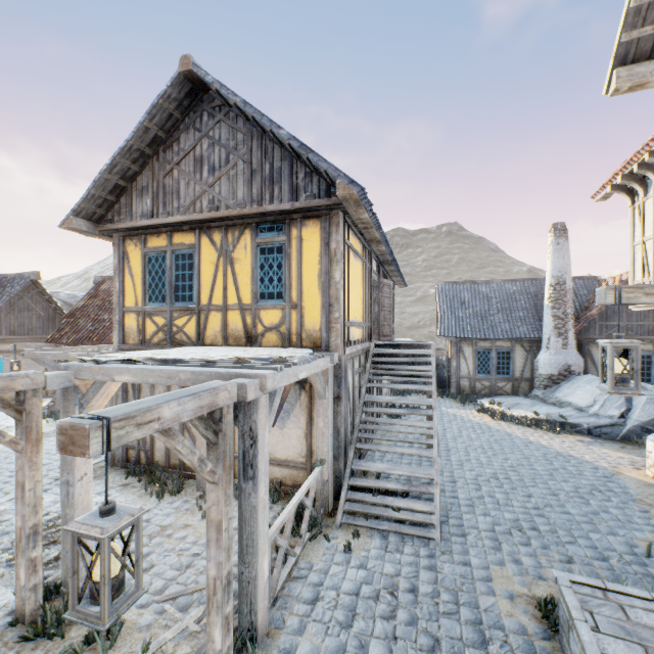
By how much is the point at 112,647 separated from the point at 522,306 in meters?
18.2

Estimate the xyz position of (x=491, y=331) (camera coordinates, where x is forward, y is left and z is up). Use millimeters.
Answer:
(15734, -7892, -221)

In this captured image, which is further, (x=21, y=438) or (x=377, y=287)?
(x=377, y=287)

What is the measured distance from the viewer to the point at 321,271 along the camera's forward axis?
21.9 ft

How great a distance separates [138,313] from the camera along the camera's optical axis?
8023mm

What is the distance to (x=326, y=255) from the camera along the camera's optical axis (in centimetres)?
662

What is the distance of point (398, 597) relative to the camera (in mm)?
4293

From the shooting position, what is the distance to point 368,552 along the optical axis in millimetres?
5148

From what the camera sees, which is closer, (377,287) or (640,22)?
(640,22)

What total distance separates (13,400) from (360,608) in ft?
60.3

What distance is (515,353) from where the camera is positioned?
15.7 m

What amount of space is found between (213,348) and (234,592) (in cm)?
383

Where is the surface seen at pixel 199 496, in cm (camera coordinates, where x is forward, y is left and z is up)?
(677, 263, -350)

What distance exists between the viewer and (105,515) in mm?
1890

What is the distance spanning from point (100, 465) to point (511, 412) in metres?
13.7

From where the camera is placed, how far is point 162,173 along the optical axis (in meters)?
7.48

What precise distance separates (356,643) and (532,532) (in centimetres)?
378

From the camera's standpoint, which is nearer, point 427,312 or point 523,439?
point 523,439

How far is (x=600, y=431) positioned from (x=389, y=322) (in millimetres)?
7583

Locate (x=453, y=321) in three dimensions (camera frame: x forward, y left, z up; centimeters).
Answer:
(1662, -642, 29)

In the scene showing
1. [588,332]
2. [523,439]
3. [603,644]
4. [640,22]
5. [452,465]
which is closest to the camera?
[603,644]

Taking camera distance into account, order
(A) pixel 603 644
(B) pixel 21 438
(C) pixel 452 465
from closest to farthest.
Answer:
(A) pixel 603 644 → (B) pixel 21 438 → (C) pixel 452 465

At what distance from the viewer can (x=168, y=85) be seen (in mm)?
6656
